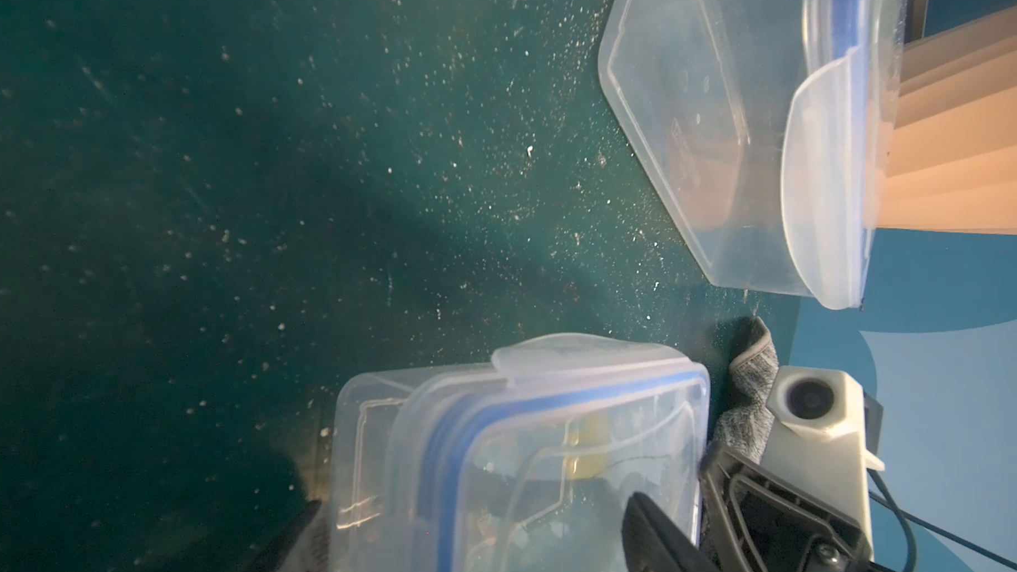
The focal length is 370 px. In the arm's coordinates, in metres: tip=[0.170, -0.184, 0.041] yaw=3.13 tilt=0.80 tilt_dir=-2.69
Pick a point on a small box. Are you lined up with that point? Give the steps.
Small box: pixel (353, 427)
Where the gripper would land if lowered vertically: (406, 452)
Offset right in the image ≈ -0.018 m
Offset up in the image ≈ 0.014 m
Image right, in the arm's axes = (cos(yaw), sin(yaw)) = (cos(3.13), sin(3.13)) = (-1.000, 0.012)
Image up, in the arm's axes = (-sin(yaw), cos(yaw)) = (-0.012, -1.000)
Move = offset right · image right + offset up · image up = -0.018 · (-1.000, 0.012) + 0.014 · (-0.012, -1.000) = (0.018, -0.014) m
Goal = tip + move = (0.170, -0.184) + (0.018, -0.014) = (0.188, -0.198) m
Length of the move = √(0.018² + (-0.014)²) = 0.023 m
Lined up (within 0.02 m)? 0.023 ≥ 0.02, so no
